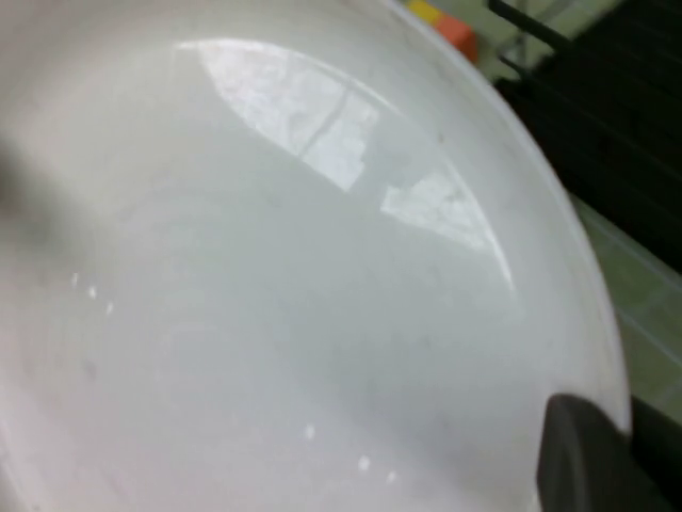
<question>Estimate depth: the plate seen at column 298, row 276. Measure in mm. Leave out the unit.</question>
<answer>156</answer>
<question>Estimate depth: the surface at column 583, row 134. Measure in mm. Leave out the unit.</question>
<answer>482</answer>
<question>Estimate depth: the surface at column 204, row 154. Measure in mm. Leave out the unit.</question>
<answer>169</answer>
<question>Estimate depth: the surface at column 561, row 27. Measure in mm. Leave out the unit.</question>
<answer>581</answer>
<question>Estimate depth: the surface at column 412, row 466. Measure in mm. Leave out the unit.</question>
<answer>145</answer>
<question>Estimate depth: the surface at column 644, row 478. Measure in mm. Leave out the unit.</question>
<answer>88</answer>
